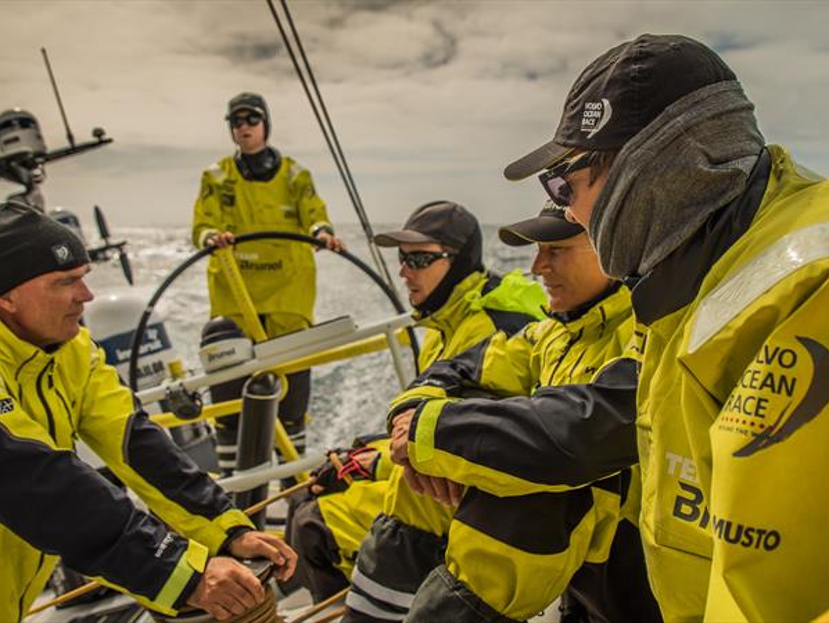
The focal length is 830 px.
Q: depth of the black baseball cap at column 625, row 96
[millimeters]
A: 891
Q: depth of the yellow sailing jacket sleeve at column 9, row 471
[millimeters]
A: 1414
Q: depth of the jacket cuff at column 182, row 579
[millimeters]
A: 1412
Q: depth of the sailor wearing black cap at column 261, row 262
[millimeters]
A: 3165
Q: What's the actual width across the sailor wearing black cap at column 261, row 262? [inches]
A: 21.8
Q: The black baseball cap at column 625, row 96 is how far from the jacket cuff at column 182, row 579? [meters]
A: 1.051
